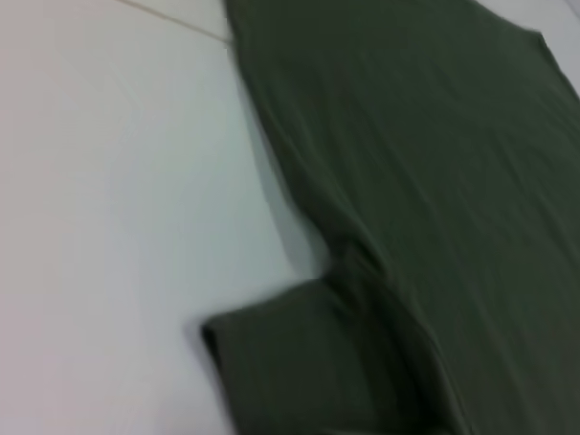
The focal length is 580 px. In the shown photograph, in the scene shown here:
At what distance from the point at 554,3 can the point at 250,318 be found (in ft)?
3.086

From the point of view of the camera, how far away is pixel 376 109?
0.392m

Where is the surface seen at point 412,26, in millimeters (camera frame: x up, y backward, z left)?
(169, -521, -108)

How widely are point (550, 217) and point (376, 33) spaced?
19.5 cm

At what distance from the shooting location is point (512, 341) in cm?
31.5

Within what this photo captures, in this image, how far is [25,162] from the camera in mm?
213

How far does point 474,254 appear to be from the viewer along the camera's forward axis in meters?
0.348

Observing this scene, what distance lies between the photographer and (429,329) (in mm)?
272

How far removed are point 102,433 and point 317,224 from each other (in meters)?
0.145

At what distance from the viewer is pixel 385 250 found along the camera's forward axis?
0.298 m

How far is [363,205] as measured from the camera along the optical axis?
1.032 ft

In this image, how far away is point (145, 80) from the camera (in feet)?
0.911

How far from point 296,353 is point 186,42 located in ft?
0.595

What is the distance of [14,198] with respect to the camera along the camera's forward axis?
0.661 feet

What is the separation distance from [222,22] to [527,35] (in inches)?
20.11

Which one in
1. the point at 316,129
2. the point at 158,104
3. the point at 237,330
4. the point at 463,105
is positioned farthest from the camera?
the point at 463,105

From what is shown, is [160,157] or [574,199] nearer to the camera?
[160,157]

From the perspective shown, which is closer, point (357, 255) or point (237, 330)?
point (237, 330)

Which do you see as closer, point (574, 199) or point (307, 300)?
point (307, 300)

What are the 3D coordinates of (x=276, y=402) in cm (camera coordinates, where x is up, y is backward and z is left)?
(-6.7, -21.1, 0.5)

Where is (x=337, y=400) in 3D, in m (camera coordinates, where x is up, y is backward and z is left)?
(-0.071, -0.228, -0.018)

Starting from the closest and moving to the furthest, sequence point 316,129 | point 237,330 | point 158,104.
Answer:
1. point 237,330
2. point 158,104
3. point 316,129

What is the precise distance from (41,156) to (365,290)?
0.147 meters
